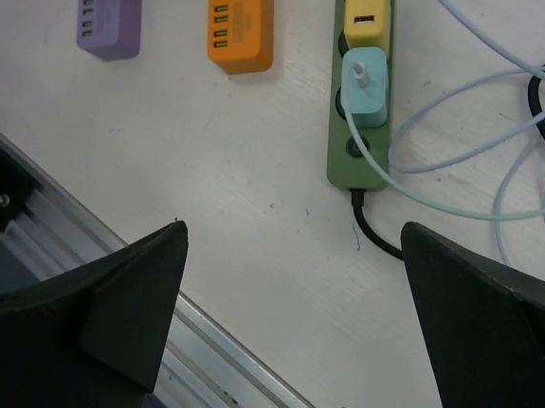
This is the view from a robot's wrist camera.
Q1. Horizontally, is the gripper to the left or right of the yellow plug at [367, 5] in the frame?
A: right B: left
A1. B

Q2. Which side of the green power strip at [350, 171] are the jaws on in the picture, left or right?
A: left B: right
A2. A

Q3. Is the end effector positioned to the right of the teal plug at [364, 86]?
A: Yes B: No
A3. B

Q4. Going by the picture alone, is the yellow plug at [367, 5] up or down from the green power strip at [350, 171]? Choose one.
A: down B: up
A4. B

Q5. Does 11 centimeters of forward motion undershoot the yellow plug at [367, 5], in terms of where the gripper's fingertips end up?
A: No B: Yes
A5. B

